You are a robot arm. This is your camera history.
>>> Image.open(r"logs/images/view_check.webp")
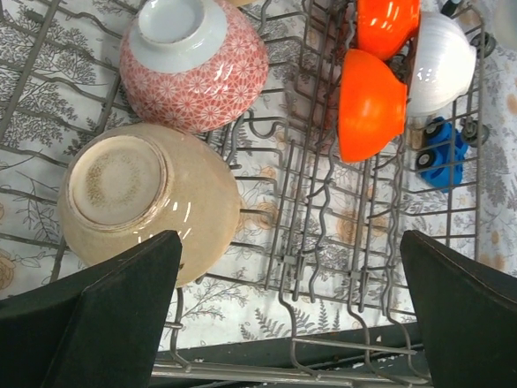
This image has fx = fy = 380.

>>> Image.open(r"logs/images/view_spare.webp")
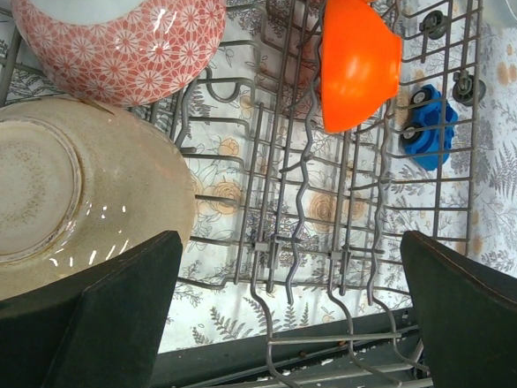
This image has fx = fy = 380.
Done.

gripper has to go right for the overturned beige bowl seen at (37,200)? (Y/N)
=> N
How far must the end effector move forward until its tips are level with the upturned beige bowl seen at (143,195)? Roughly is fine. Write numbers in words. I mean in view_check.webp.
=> five centimetres
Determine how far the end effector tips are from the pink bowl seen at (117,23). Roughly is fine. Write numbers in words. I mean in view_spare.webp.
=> thirteen centimetres
